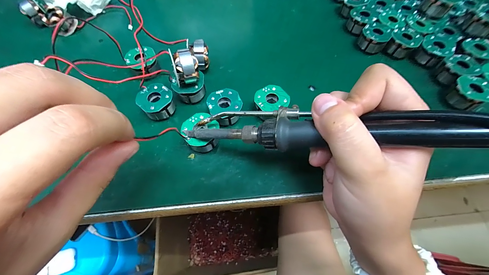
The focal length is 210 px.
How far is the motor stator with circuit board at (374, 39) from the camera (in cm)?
24.5
